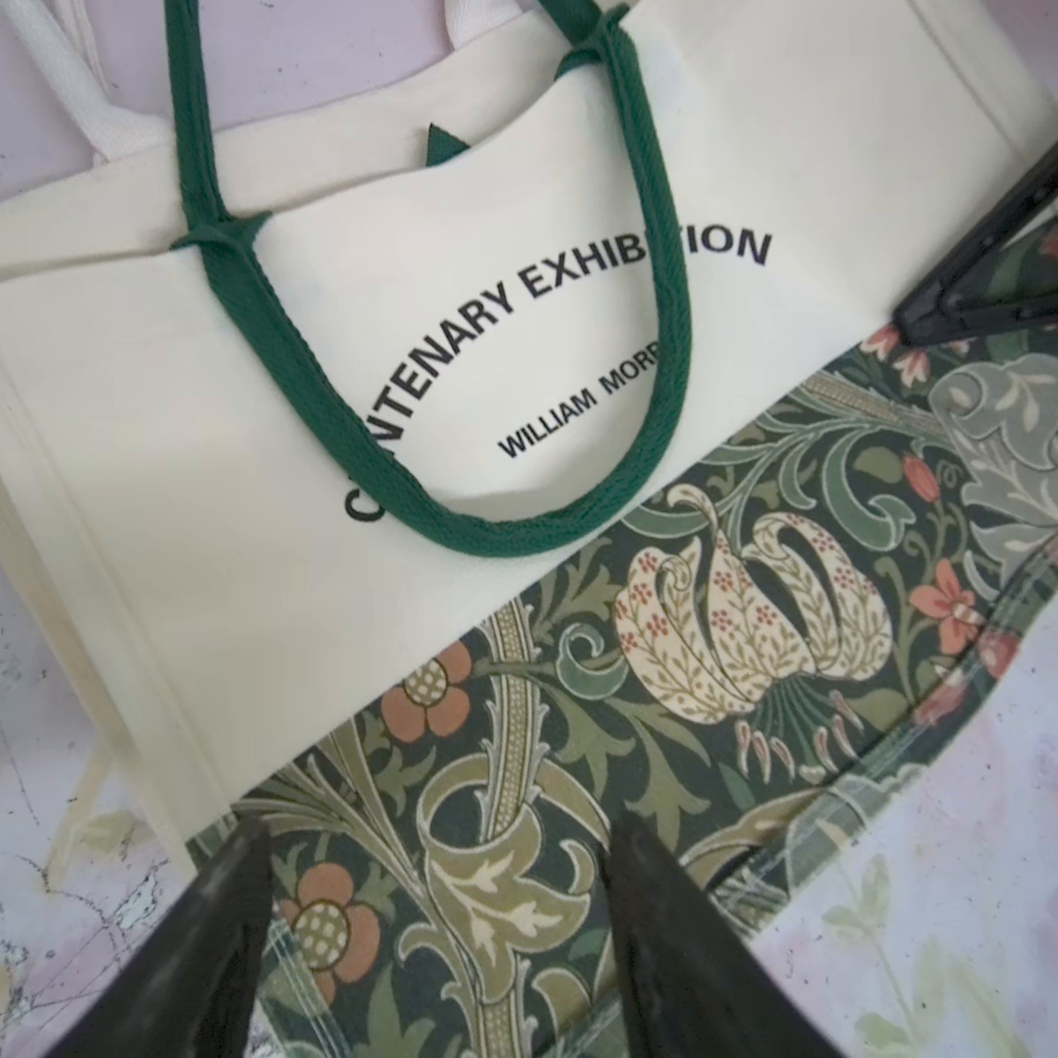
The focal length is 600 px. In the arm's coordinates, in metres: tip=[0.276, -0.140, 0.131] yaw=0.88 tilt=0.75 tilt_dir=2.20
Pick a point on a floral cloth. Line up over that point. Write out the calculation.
Floral cloth: pixel (743, 666)
Going straight down, the gripper lands at: (366, 760)
Error right in the picture ≈ 0.150 m
Error up in the picture ≈ 0.028 m
Picture right, in the arm's axes = (cos(yaw), sin(yaw)) = (cos(0.88), sin(0.88)) = (0.637, 0.771)
Picture up, in the arm's axes = (-sin(yaw), cos(yaw)) = (-0.771, 0.637)
Move = error right × picture right + error up × picture up = 0.150 × (0.637, 0.771) + 0.028 × (-0.771, 0.637) = (0.074, 0.133) m
New position = tip + move = (0.276, -0.140) + (0.074, 0.133) = (0.350, -0.007) m
Distance to move = √(0.074² + 0.133²) = 0.152 m
Lined up before moving (within 0.02 m)? 0.152 ≥ 0.02, so no
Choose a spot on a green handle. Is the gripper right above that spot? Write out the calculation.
Green handle: pixel (226, 233)
Going straight down, the gripper lands at: (366, 760)
Error right in the picture ≈ -0.058 m
Error up in the picture ≈ 0.172 m
Picture right, in the arm's axes = (cos(yaw), sin(yaw)) = (cos(0.88), sin(0.88)) = (0.637, 0.771)
Picture up, in the arm's axes = (-sin(yaw), cos(yaw)) = (-0.771, 0.637)
Move = error right × picture right + error up × picture up = -0.058 × (0.637, 0.771) + 0.172 × (-0.771, 0.637) = (-0.170, 0.065) m
New position = tip + move = (0.276, -0.140) + (-0.170, 0.065) = (0.106, -0.075) m
Distance to move = √((-0.170)² + 0.065²) = 0.182 m
Lined up (within 0.02 m)? 0.182 ≥ 0.02, so no
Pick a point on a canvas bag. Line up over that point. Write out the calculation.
Canvas bag: pixel (849, 122)
Going straight down, the gripper lands at: (366, 760)
Error right in the picture ≈ 0.227 m
Error up in the picture ≈ 0.272 m
Picture right, in the arm's axes = (cos(yaw), sin(yaw)) = (cos(0.88), sin(0.88)) = (0.637, 0.771)
Picture up, in the arm's axes = (-sin(yaw), cos(yaw)) = (-0.771, 0.637)
Move = error right × picture right + error up × picture up = 0.227 × (0.637, 0.771) + 0.272 × (-0.771, 0.637) = (-0.065, 0.348) m
New position = tip + move = (0.276, -0.140) + (-0.065, 0.348) = (0.211, 0.208) m
Distance to move = √((-0.065)² + 0.348²) = 0.354 m
Lined up before moving (within 0.02 m)? 0.354 ≥ 0.02, so no
